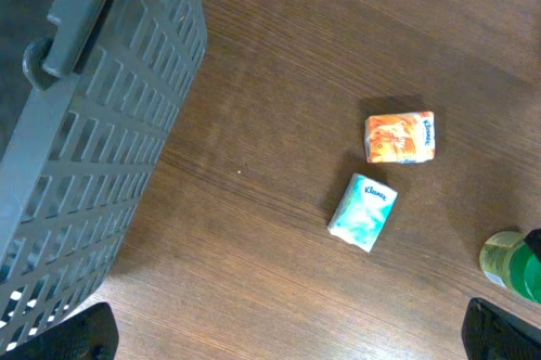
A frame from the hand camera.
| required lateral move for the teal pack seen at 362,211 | Right. |
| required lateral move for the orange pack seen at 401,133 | Right. |
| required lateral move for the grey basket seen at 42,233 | Left. |
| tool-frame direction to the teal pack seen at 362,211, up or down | Down. |
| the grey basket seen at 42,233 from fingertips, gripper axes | 15.1 centimeters to the left, 4.1 centimeters down, 10.9 centimeters forward. |
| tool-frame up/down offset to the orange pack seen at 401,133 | 3.9 centimeters down. |
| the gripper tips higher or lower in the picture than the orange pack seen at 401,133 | Lower. |
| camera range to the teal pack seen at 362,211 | 39.3 centimeters. |
